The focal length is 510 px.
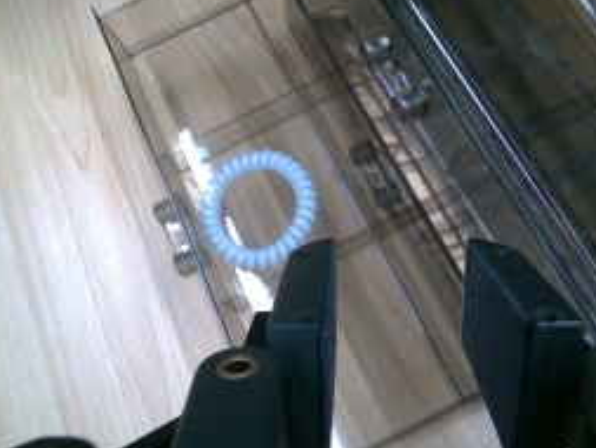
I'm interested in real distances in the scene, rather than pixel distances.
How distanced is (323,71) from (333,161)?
2.19 inches

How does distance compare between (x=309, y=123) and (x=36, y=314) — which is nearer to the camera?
(x=36, y=314)

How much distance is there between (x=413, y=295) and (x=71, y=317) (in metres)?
0.157

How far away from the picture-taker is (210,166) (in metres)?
0.270

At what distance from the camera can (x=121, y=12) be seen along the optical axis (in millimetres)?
312

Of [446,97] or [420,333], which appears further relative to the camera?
[420,333]

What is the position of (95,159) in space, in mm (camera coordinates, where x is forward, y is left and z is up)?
(276, 102, 33)

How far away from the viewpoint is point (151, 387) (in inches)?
9.03

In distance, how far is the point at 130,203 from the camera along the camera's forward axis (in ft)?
0.868

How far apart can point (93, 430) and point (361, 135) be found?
18.4 centimetres

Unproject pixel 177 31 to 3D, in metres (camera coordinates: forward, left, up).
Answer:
(0.306, 0.067, 0.109)

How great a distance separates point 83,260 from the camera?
25.5 cm

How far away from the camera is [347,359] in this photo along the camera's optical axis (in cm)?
22.8

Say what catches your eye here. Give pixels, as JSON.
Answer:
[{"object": "smoky clear drawer", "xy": [213, 114]}, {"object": "white coiled ring", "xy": [265, 208]}]

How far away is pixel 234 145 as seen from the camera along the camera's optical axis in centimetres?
27.4

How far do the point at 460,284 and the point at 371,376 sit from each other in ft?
0.198

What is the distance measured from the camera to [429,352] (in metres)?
0.227

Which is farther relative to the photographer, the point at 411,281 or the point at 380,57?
the point at 411,281
